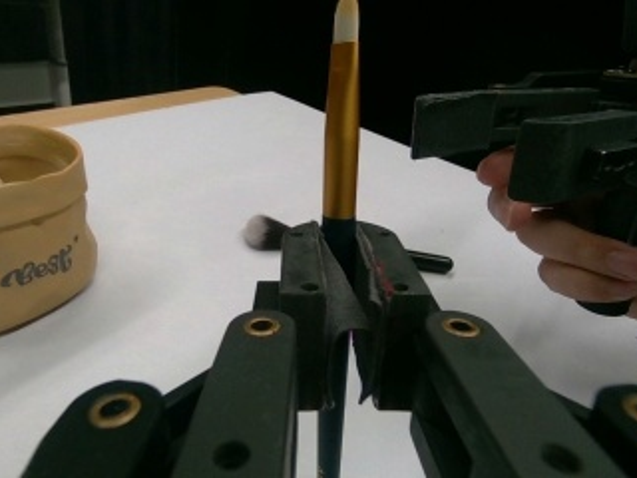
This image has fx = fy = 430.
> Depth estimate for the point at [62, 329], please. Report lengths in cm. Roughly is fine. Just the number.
21
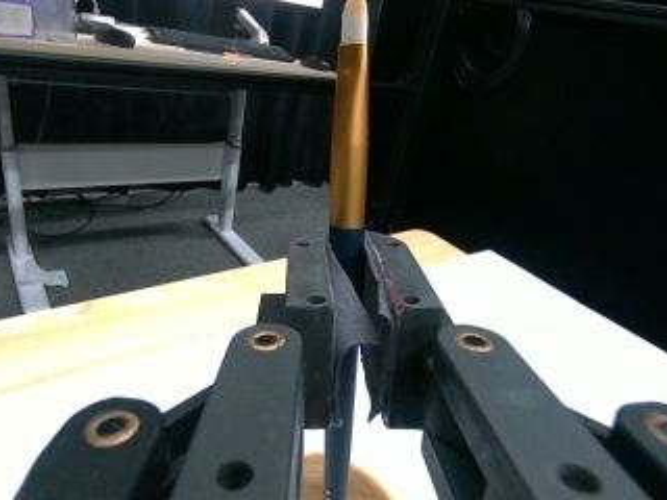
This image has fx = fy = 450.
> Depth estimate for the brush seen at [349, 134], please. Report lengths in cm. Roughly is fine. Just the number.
11
